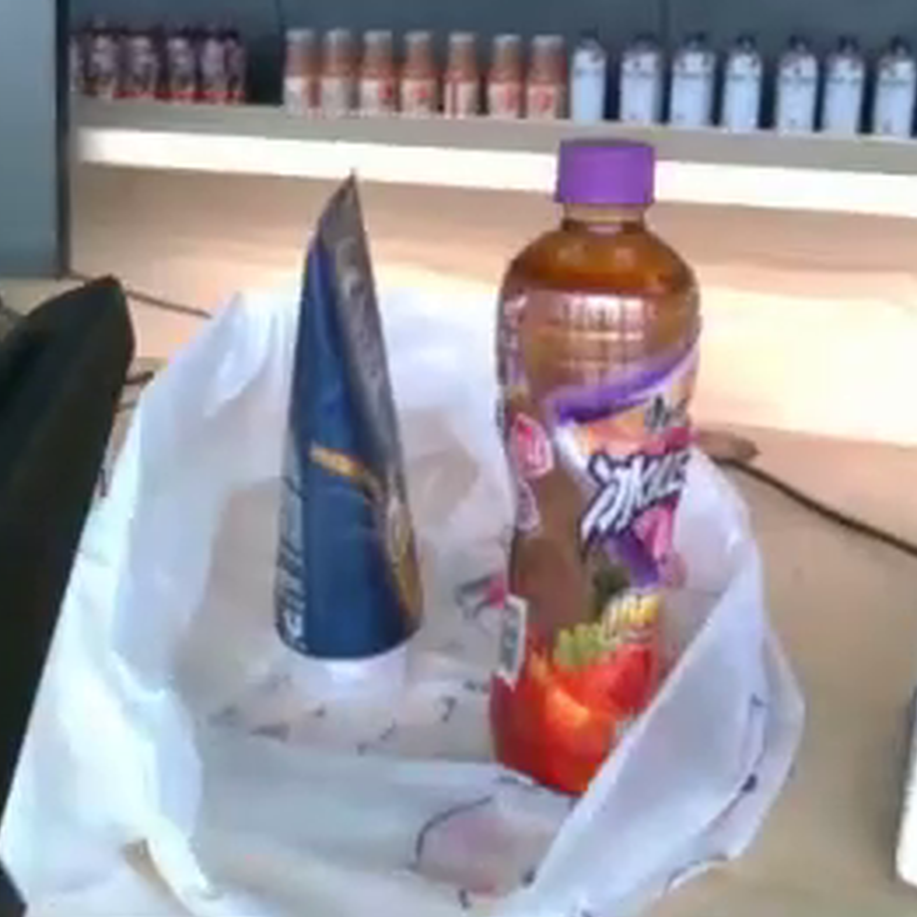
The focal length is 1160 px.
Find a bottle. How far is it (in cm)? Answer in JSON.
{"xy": [600, 288], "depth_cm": 33.1}
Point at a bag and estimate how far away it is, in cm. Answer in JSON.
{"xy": [320, 810], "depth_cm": 36.7}
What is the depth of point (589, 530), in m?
0.349
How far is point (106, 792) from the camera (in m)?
0.338
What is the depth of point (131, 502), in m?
0.408
